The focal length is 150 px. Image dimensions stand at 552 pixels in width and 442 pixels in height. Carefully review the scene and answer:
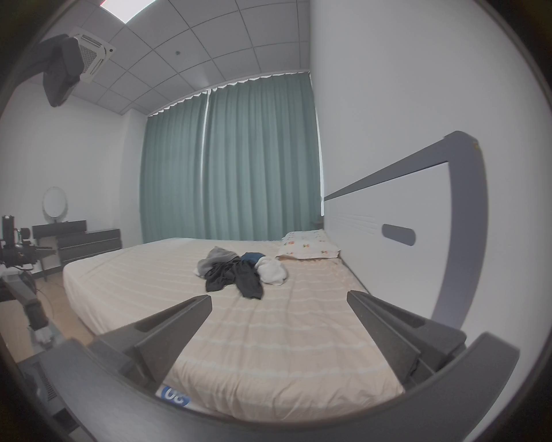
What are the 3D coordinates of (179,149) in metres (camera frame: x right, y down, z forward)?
(-1.621, -1.211, 2.095)

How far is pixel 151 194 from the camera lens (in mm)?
2251

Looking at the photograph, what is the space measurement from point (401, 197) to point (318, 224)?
1.364 meters

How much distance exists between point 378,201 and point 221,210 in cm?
197.4

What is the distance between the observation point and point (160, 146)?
2.156 m

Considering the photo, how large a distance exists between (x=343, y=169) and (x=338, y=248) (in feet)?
1.645

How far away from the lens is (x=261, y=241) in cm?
157.9

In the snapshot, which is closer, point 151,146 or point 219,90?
point 219,90

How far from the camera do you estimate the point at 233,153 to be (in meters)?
1.959

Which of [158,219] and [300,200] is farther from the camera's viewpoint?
[158,219]

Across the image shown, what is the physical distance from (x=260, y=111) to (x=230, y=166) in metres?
0.923

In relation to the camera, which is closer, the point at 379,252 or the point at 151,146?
the point at 379,252

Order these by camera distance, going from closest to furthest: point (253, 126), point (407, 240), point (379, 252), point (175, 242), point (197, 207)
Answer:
point (407, 240)
point (379, 252)
point (175, 242)
point (253, 126)
point (197, 207)

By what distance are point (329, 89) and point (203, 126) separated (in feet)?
6.569

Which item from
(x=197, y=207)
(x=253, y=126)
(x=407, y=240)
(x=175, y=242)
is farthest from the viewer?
(x=197, y=207)

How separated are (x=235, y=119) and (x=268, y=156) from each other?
0.815 metres

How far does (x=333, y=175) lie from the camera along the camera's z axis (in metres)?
1.101

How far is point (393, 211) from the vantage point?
0.348 meters

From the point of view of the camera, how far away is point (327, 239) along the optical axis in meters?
1.137

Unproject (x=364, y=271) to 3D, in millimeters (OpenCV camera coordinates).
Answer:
(359, 201, 527)

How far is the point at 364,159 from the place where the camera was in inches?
20.33

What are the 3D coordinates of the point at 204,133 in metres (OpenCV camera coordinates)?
(-1.116, -1.367, 2.001)

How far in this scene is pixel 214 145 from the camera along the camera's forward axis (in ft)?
6.537
